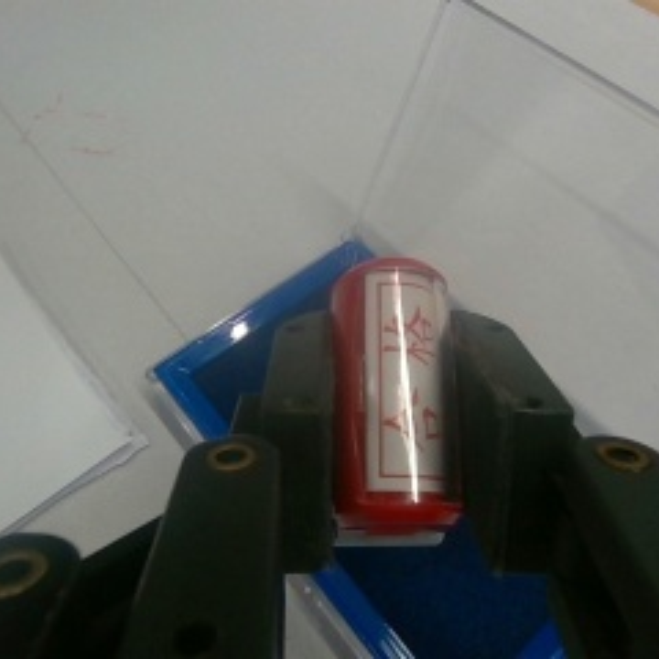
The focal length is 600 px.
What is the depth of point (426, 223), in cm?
23.6
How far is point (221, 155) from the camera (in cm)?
25.7
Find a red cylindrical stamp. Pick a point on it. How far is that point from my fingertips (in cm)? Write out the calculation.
Where the fingertips would meet: pixel (383, 363), depth ≈ 11.2 cm
Red cylindrical stamp: pixel (388, 297), depth ≈ 9.6 cm
Forward = object depth − fingertip depth = 9.6 − 11.2 = -1.6 cm
Right of the fingertips ≈ -0.1 cm
Down from the fingertips ≈ -1.1 cm
Straight-line distance = √(forward² + right² + down²) = √((-1.6)² + (-0.1)² + (-1.1)²) = 1.9 cm
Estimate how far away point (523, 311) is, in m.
0.215
